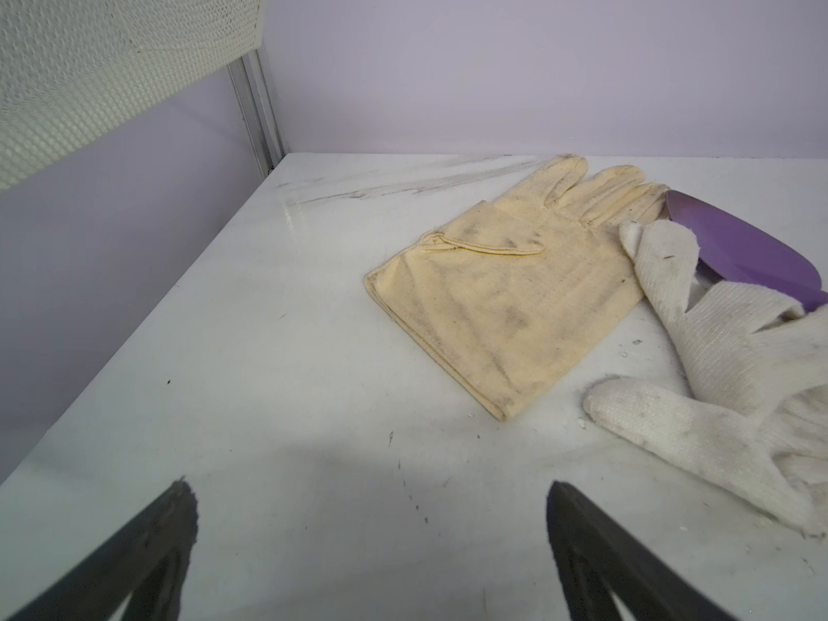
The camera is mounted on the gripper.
Input: To set a sponge in the same half of the image as the white knit glove at column 726, row 387, should the robot put it in the right or left half?
Output: right
Input: Reading the image from its top edge downward, does the cream glove at column 506, row 290 come after the white knit glove at column 726, row 387?
Output: no
Input: Would a robot be mistaken if it reported that the cream glove at column 506, row 290 appears left of the white knit glove at column 726, row 387 in the camera image?
Output: no
Input: On which side of the cream glove at column 506, row 290, right or left as the camera sees it, should a brace go so it doesn't tip when the gripper pushes it sideways?
Output: right
Input: Which has less clearance from the photo's bottom edge, the cream glove at column 506, row 290 or the white knit glove at column 726, row 387?
Output: the white knit glove
